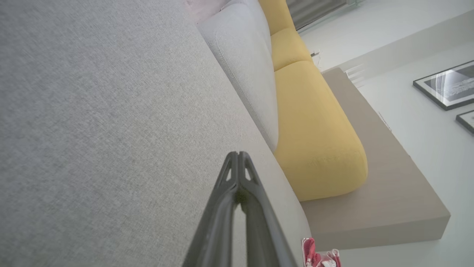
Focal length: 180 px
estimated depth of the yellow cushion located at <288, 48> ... 1.837 m
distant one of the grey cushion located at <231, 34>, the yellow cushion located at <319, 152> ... The yellow cushion
